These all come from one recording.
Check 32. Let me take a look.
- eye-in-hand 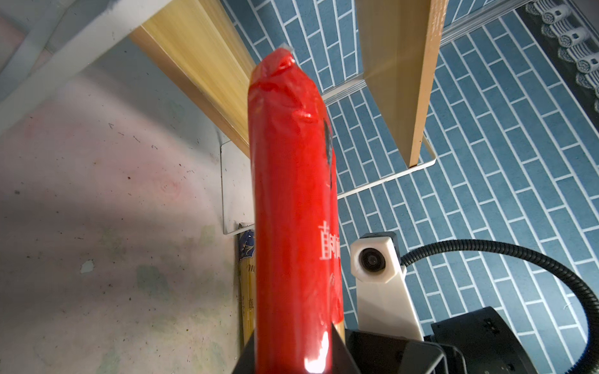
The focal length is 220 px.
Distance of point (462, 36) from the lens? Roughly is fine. Point (462, 36) sits about 71 centimetres away.
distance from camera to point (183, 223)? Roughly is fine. The depth is 31 centimetres.
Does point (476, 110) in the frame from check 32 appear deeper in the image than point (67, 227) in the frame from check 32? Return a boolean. True
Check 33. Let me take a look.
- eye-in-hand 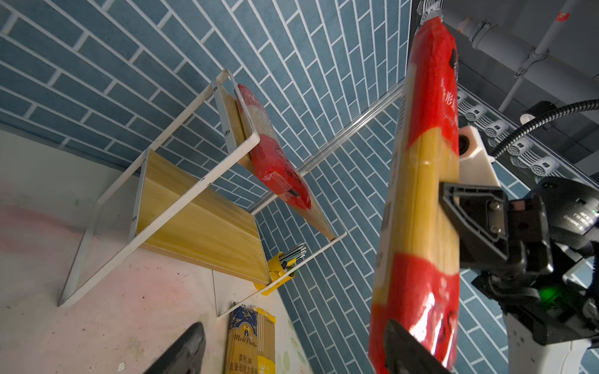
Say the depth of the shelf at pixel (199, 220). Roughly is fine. I'd say 39 centimetres.
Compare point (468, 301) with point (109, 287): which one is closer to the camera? Point (109, 287), I think.
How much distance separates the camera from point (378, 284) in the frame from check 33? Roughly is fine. I'd say 14 centimetres.
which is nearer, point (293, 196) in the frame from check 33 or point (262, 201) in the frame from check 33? Point (293, 196) in the frame from check 33, by the look of it.
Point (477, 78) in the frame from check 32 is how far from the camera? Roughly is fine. Maybe 67 centimetres.
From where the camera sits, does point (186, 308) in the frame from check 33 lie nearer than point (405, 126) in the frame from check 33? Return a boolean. False
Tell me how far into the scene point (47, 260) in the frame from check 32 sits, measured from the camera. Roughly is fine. Point (47, 260) in the frame from check 32 sits about 17 centimetres away.
